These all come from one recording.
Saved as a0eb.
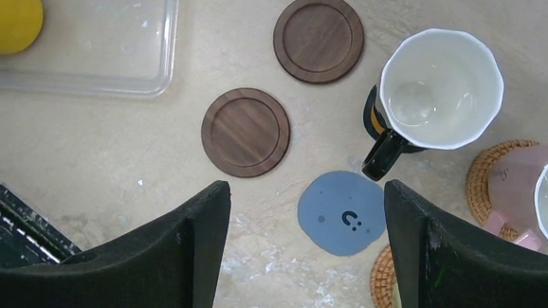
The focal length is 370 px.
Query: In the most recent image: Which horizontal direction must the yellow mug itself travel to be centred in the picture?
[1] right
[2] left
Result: [1] right
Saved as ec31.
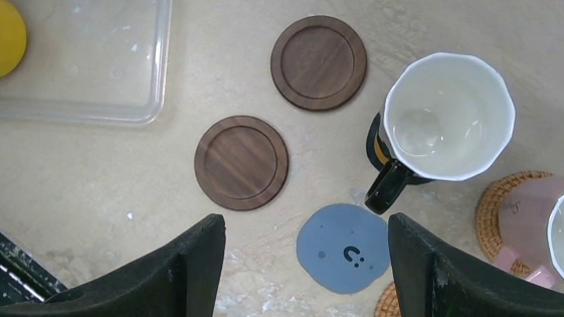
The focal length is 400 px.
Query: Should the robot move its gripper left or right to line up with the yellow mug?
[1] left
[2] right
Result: [1] left
